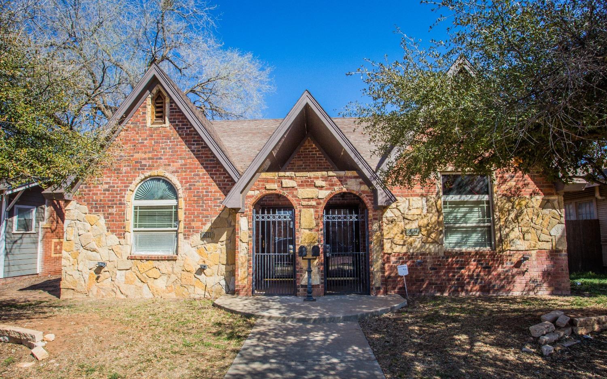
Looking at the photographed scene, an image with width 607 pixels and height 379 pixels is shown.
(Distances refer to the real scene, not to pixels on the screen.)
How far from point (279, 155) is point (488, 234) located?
233 inches

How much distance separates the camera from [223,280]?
31.8 feet

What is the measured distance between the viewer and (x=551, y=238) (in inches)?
383

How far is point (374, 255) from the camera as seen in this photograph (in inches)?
371

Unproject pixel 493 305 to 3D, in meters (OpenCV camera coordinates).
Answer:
(4.21, 2.58, 8.34)

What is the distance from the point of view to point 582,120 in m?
5.02

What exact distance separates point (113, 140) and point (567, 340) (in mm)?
10660

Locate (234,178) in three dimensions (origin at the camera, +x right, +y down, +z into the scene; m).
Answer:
(-1.78, -0.27, 9.69)

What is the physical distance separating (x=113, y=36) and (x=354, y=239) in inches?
687

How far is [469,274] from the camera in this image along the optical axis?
9.64m

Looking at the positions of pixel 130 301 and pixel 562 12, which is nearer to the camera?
pixel 562 12

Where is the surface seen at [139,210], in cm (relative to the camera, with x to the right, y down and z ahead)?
(-444, 58, 1020)

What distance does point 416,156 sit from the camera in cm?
661

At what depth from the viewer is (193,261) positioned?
9.77 meters

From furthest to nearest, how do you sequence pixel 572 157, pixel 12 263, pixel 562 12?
pixel 12 263 > pixel 572 157 > pixel 562 12

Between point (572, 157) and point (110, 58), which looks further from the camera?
point (110, 58)

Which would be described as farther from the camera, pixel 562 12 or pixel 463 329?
pixel 463 329

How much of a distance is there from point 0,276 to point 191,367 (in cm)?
1209

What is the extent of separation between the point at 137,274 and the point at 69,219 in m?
2.42

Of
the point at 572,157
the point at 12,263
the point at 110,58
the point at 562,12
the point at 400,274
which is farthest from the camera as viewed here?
the point at 110,58

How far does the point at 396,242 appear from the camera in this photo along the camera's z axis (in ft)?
31.7

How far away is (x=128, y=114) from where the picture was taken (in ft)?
34.2

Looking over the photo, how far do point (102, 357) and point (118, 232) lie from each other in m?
4.95
